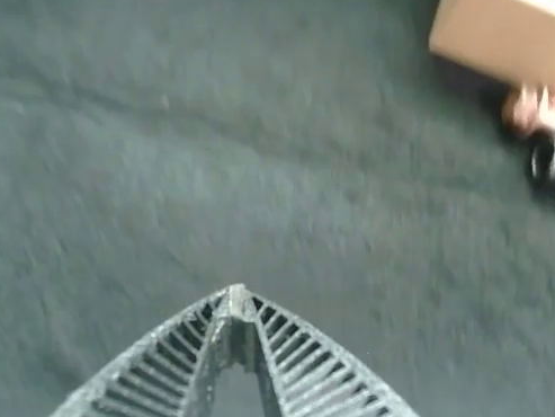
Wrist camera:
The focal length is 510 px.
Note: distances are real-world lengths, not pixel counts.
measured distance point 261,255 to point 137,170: 4.7cm
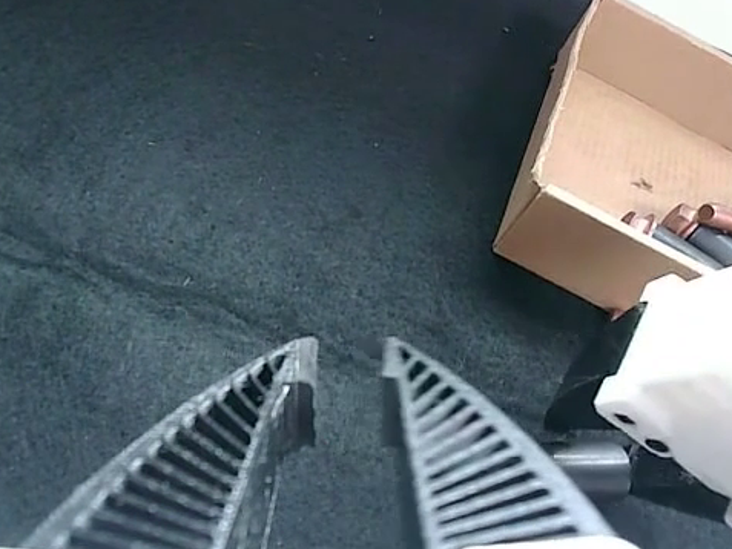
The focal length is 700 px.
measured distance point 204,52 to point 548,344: 15.3cm
